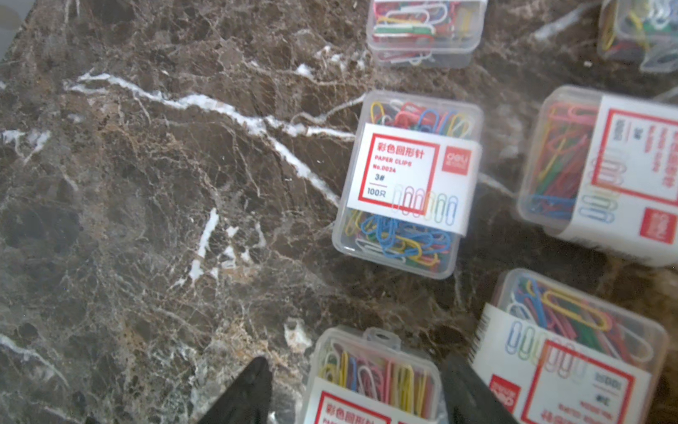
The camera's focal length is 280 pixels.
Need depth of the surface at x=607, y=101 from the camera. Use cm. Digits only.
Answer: 10
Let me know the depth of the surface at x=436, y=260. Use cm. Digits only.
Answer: 11
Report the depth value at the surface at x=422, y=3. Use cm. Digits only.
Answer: 12
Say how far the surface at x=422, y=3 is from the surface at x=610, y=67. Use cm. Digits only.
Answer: 9
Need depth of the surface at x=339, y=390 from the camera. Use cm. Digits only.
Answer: 11
